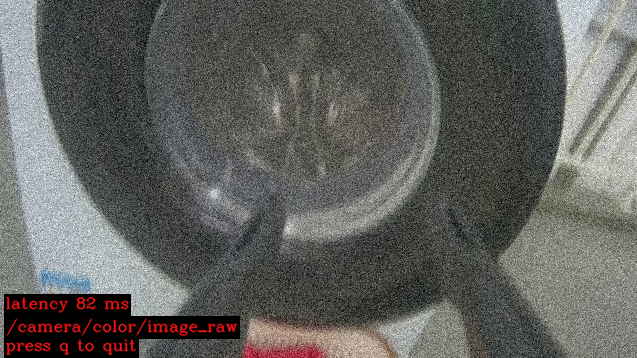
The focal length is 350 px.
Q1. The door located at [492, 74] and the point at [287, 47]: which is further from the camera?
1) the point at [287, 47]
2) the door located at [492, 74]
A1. 1)

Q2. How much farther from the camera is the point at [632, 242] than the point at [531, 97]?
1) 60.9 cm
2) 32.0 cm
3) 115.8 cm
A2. 3)

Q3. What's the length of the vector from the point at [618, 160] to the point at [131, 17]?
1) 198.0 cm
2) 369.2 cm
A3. 1)

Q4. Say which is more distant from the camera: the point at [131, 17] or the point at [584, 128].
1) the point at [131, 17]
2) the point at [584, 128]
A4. 2)

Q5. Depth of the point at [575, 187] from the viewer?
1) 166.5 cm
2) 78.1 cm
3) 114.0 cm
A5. 1)

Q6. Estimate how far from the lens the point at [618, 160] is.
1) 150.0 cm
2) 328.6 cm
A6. 1)

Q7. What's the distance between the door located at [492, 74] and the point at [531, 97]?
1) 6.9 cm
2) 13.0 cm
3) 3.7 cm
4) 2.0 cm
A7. 3)

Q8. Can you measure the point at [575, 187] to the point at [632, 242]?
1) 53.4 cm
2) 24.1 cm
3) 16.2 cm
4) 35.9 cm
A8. 4)

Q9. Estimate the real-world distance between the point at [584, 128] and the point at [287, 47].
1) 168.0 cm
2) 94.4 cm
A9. 1)

